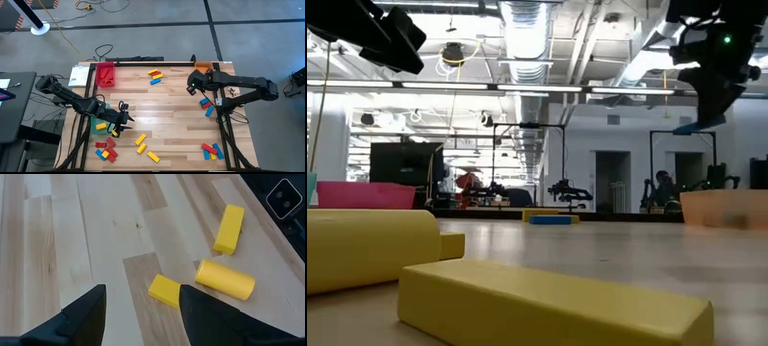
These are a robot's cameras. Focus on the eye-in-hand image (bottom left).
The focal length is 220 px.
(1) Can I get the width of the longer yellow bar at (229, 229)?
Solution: 0.027 meters
